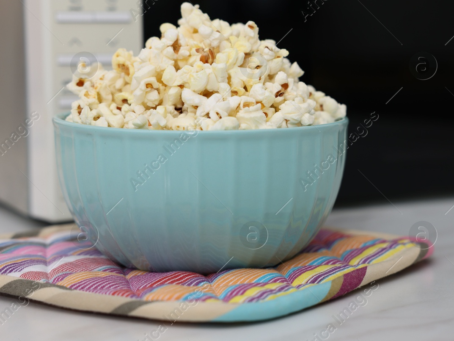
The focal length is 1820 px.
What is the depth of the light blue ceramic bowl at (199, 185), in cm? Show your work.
Edges: (58, 178), (341, 180)
Physical size ≈ 14.9 cm
Size in pixels = √((341 - 58)² + (180 - 178)²) = 283 px
Depth = focal length · physical size / size in pixels = 1820 · 14.9 / 283 = 95.8 cm
